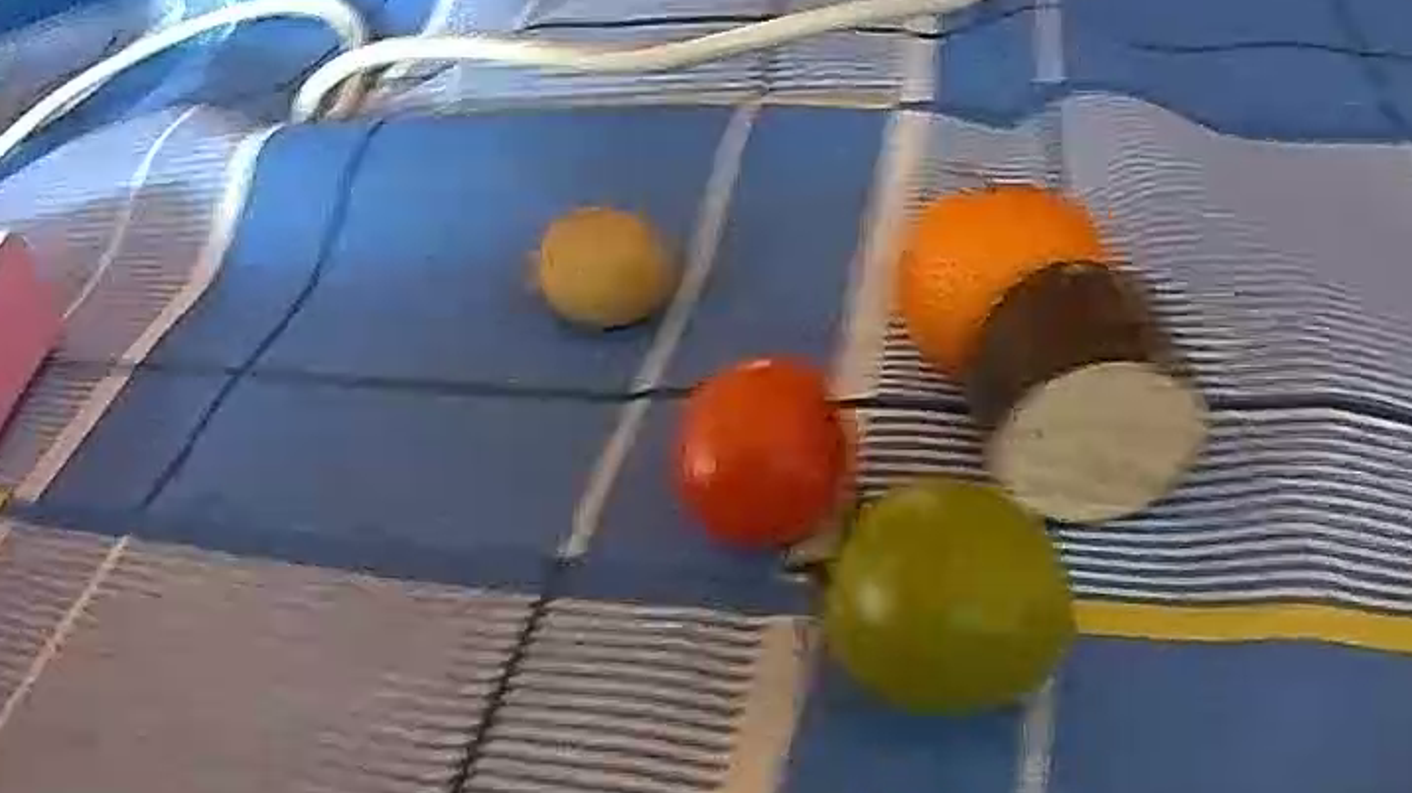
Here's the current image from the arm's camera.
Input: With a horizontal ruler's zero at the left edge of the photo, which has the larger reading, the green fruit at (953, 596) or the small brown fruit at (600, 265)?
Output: the green fruit
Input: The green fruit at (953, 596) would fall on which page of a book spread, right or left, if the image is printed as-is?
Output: right
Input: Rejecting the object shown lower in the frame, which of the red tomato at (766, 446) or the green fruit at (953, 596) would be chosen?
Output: the red tomato
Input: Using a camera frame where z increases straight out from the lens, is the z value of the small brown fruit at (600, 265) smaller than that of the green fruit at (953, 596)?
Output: no
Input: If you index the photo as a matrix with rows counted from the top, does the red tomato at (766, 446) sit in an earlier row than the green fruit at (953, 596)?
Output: yes
